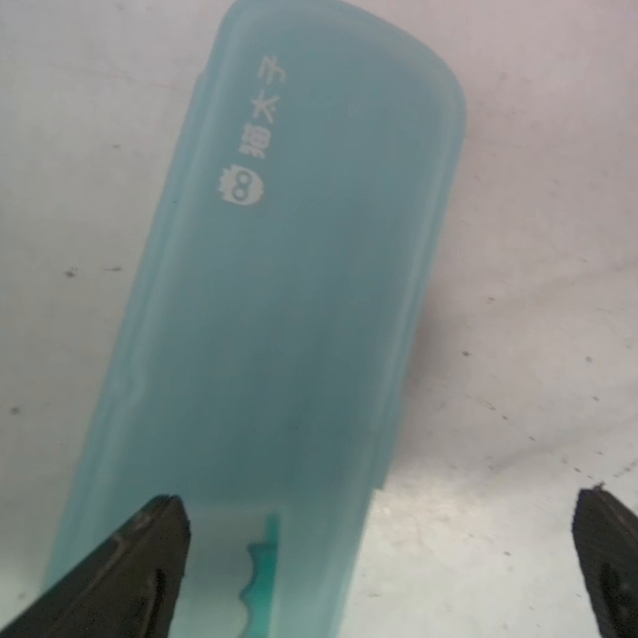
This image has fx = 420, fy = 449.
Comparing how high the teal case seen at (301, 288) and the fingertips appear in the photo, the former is higher.
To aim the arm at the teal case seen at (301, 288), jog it 1.9 cm left and 2.9 cm up.
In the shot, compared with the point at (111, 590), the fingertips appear higher.
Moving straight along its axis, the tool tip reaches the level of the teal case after 4.5 cm.
